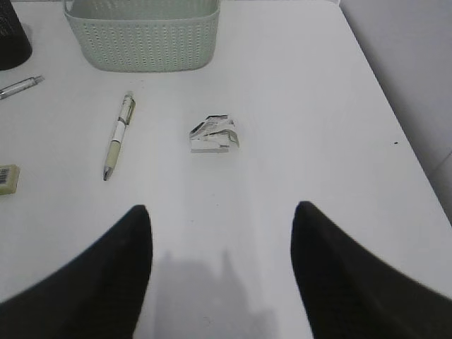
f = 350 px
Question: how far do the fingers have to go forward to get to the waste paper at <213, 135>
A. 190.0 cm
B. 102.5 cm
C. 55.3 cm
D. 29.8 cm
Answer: D.

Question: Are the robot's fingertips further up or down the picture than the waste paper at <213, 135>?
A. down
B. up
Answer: A.

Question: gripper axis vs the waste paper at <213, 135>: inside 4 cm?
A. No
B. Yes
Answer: A.

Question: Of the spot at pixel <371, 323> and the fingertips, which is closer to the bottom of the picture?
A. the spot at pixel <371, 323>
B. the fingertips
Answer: A.

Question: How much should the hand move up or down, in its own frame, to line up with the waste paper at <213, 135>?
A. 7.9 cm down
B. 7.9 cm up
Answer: A.

